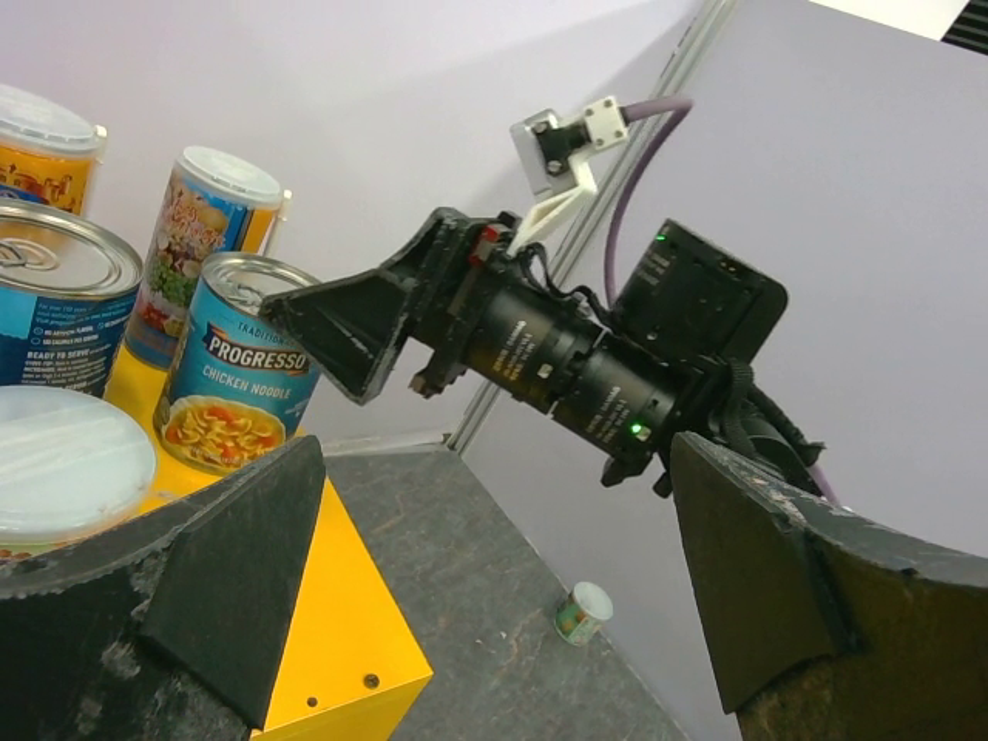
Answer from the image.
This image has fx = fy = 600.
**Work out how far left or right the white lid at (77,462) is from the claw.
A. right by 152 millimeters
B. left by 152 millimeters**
B. left by 152 millimeters

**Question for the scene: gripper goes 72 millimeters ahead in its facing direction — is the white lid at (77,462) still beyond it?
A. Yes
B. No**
B. No

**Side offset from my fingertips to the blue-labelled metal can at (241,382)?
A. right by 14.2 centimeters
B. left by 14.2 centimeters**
B. left by 14.2 centimeters

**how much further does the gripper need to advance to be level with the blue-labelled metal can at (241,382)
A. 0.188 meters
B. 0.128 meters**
B. 0.128 meters

